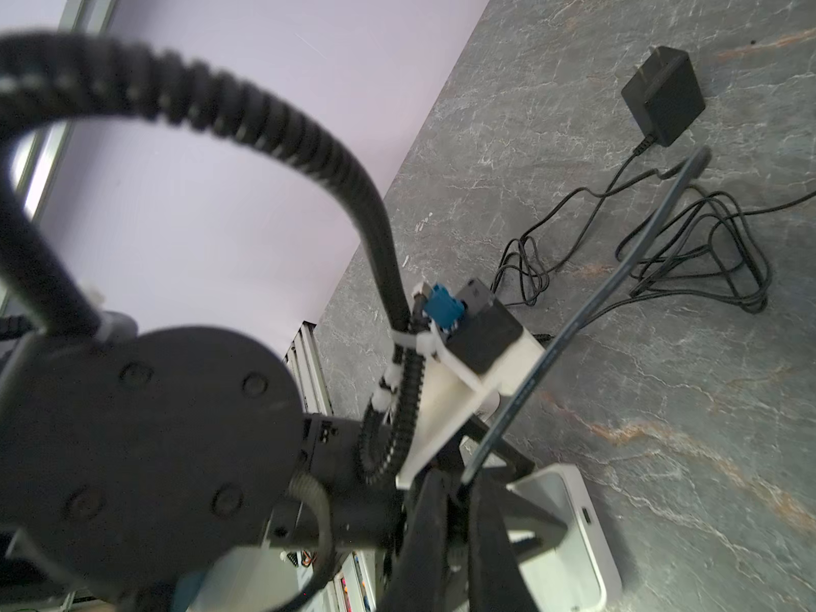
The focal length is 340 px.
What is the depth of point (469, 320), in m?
0.154
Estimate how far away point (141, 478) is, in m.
0.081
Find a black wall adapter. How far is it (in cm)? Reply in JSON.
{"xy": [661, 92], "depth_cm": 22.4}
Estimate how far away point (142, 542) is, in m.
0.077
